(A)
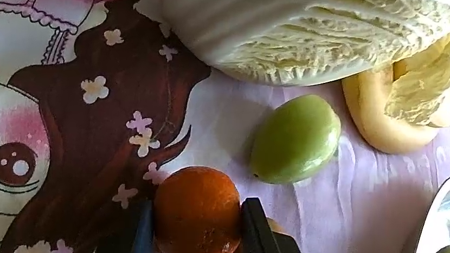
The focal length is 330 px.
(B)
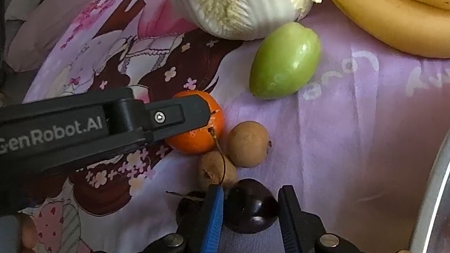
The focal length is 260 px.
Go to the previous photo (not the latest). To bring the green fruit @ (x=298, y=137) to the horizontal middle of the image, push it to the left.
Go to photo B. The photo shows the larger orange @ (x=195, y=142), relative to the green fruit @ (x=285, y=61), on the left.
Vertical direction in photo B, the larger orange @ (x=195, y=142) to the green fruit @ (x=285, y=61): up.
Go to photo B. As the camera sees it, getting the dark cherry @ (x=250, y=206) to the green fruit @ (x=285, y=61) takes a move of 20 mm to the right, 76 mm up and 22 mm forward.
